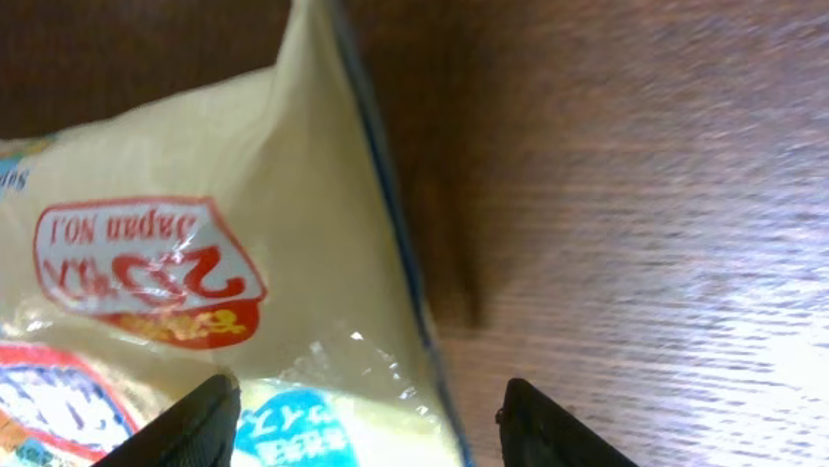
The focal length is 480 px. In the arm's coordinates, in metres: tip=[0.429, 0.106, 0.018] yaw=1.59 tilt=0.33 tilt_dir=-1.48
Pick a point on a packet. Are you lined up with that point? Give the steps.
Packet: pixel (146, 251)
Where the gripper would land: (365, 402)
Offset right in the picture ≈ -0.036 m
Offset up in the picture ≈ 0.034 m
Picture right, in the arm's axes = (cos(yaw), sin(yaw)) = (cos(1.59), sin(1.59)) = (-0.019, 1.000)
Picture up, in the arm's axes = (-sin(yaw), cos(yaw)) = (-1.000, -0.019)
Move = offset right · picture right + offset up · picture up = -0.036 · (-0.019, 1.000) + 0.034 · (-1.000, -0.019) = (-0.033, -0.037) m
Target = tip + move = (0.429, 0.106) + (-0.033, -0.037) = (0.396, 0.069) m
Distance to move = √((-0.033)² + (-0.037)²) = 0.050 m
Lined up (within 0.02 m)? 0.050 ≥ 0.02, so no
